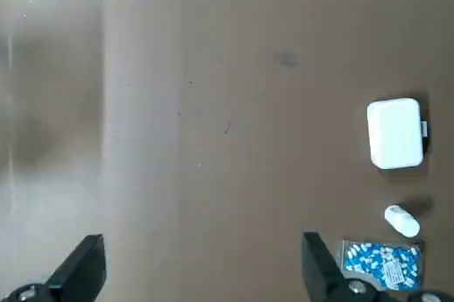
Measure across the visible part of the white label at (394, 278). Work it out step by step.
Actual size ≈ 4.9 cm
Opposite edges: (391, 261), (396, 288)
Size in pixels = sqrt((396 - 391)^2 + (288 - 261)^2) = 27 px
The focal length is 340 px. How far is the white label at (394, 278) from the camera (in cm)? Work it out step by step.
Distance from the camera = focal length * actual size / size in pixels = 340 * 4.9 / 27 = 61.7 cm
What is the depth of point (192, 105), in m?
0.569
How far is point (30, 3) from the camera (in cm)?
56.1
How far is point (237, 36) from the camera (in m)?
0.554
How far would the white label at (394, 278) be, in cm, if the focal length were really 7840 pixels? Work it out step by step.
Distance from the camera = focal length * actual size / size in pixels = 7840 * 4.9 / 27 = 1422.8 cm
